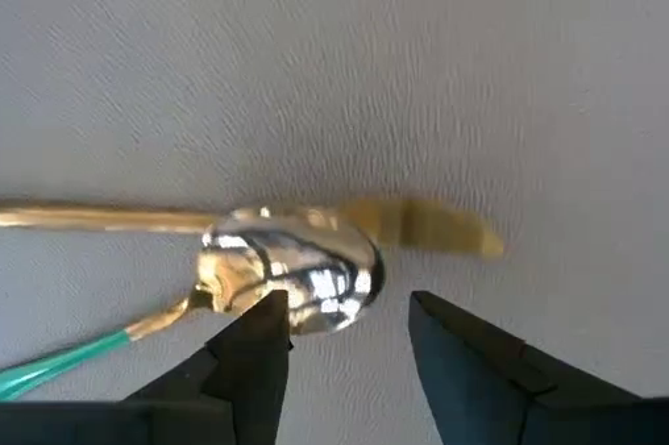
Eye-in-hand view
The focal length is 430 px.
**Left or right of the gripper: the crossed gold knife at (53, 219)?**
Left

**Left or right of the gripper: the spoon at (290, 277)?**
Left

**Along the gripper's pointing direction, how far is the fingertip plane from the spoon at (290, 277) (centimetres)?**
2.4 cm

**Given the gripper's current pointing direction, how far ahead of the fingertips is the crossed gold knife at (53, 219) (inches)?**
1.9 in

